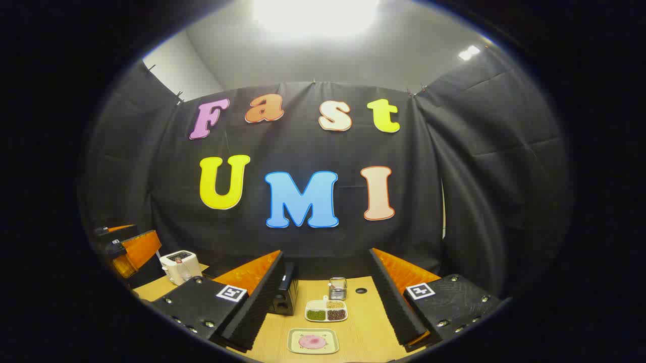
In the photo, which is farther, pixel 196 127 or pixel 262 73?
pixel 262 73

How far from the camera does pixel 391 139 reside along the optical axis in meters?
0.81

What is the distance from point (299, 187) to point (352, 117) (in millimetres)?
520

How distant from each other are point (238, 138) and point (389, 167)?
31.83 inches

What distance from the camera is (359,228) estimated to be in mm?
741

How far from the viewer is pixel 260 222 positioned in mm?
705

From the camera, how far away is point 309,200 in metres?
0.73

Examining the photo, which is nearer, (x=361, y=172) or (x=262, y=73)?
(x=361, y=172)

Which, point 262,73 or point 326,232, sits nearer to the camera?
point 326,232

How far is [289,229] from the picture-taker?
28.19 inches

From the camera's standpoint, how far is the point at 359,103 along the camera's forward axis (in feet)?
2.77

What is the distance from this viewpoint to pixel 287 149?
2.475 ft

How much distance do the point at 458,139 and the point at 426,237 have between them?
24.39 inches

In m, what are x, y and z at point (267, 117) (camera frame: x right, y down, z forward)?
(-0.310, -0.418, 0.770)

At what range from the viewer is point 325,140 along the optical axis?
775 mm

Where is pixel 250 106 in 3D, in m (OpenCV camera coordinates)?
(-0.434, -0.527, 0.777)

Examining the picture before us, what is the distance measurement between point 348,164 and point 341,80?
1399mm
